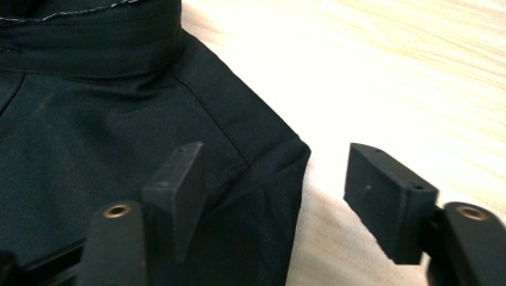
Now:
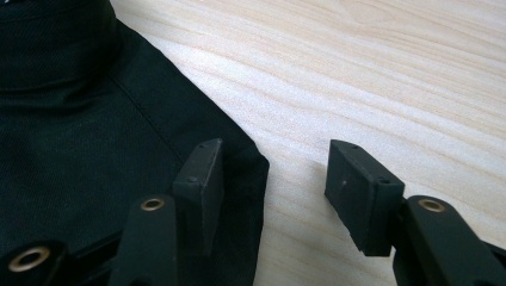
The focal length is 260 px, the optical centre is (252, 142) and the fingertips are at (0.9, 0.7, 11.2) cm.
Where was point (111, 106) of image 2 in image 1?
[174, 97]
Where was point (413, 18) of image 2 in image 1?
[440, 41]
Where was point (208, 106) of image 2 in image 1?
[257, 103]
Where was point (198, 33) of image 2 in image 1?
[251, 43]
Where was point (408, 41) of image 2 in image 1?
[436, 60]
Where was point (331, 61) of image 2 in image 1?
[368, 74]
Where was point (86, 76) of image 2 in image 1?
[156, 71]
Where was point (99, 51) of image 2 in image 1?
[168, 51]
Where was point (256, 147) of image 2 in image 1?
[299, 139]
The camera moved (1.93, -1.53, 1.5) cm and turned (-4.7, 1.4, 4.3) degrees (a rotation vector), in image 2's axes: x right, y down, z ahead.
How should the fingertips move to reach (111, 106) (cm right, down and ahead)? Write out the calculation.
Same point in image 1: (174, 97)
Lens distortion: small
Corrected for the turn = (174, 97) rotated by (4.7, -1.4, -4.3) degrees = (162, 81)
Disparity in x = 162 - 111 = 51 px
Pixels from centre = 162 - 252 = -90 px
Depth = (focal length * move right - pixels from centre * move ahead) / disparity = (260 * 1.93 - (-90) * 1.5) / 51 = (501.8 - (-135)) / 51 = 636.8 / 51 = 12.5 cm
Right of the camera = (x - centre x) * depth / focal length = (111 - 252) * 12.5 / 260 = -6.8 cm
Down from the camera = (y - centre y) * depth / focal length = (106 - 142) * 12.5 / 260 = -1.7 cm
From the fingertips = (right, down, depth) - fingertips = (-6.8, -1.7, 12.5) - (0.9, 0.7, 11.2) = (-7.7, -2.4, 1.3) cm
Is that point where the fingertips would close? no
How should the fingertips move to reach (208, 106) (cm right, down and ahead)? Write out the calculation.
Same point in image 1: (257, 103)
Lens distortion: small
Corrected for the turn = (257, 103) rotated by (4.7, -1.4, -4.3) degrees = (247, 81)
Disparity in x = 247 - 208 = 39 px
Pixels from centre = 247 - 252 = -5 px
Depth = (focal length * move right - pixels from centre * move ahead) / disparity = (260 * 1.93 - (-5) * 1.5) / 39 = (501.8 - (-7.5)) / 39 = 509.3 / 39 = 13.1 cm
Right of the camera = (x - centre x) * depth / focal length = (208 - 252) * 13.1 / 260 = -2.2 cm
Down from the camera = (y - centre y) * depth / focal length = (106 - 142) * 13.1 / 260 = -1.8 cm
From the fingertips = (right, down, depth) - fingertips = (-2.2, -1.8, 13.1) - (0.9, 0.7, 11.2) = (-3.1, -2.5, 1.9) cm
Is that point where the fingertips would close? no
